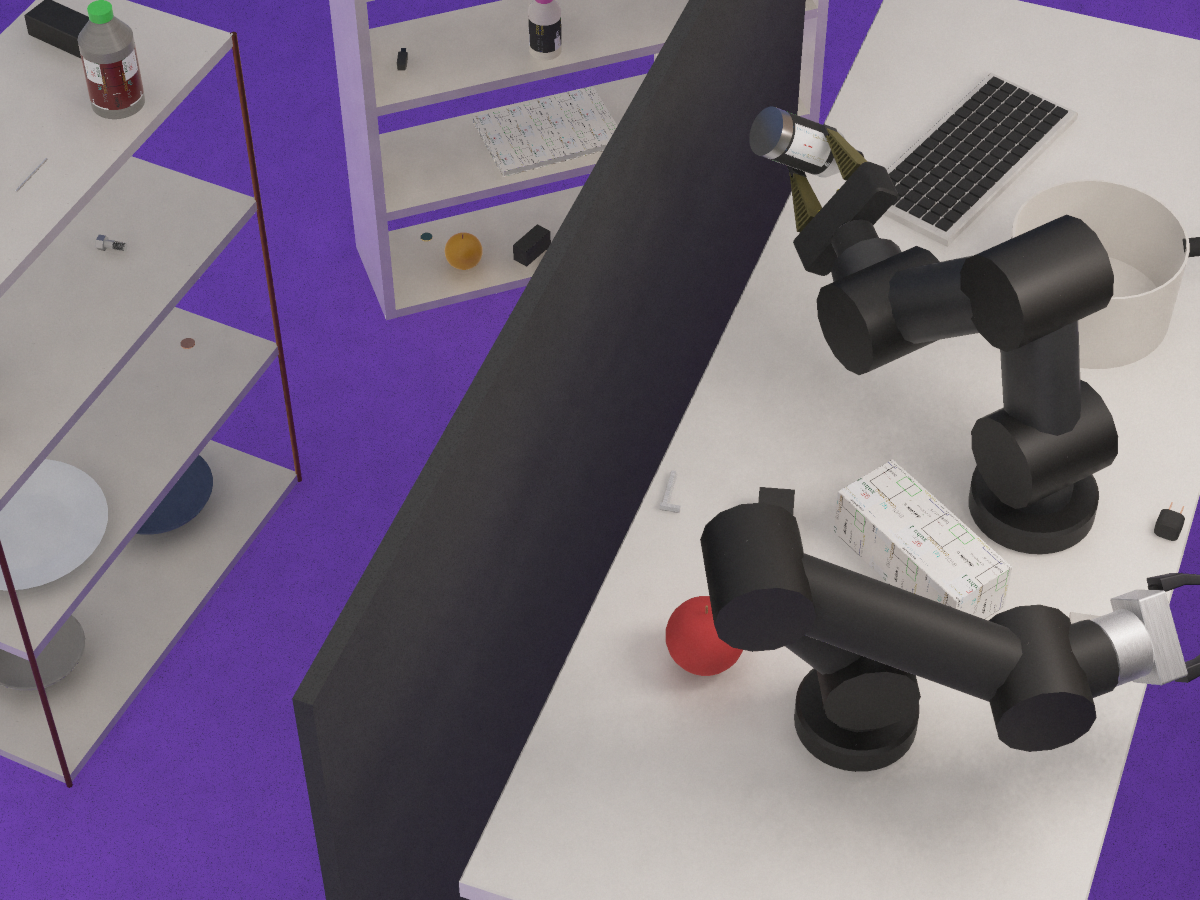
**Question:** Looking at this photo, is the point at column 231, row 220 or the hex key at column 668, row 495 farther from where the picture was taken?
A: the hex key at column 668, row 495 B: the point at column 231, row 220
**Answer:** B

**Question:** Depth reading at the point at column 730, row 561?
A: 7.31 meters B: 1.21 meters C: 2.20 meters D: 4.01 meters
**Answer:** C

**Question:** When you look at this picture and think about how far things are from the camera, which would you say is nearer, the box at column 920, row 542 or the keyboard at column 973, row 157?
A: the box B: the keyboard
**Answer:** A

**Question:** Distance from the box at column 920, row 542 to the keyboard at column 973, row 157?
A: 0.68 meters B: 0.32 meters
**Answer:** A

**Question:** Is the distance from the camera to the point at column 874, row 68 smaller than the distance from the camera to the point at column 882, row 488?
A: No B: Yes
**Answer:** A

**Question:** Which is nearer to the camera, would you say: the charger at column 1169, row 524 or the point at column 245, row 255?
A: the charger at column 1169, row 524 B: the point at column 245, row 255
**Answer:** A

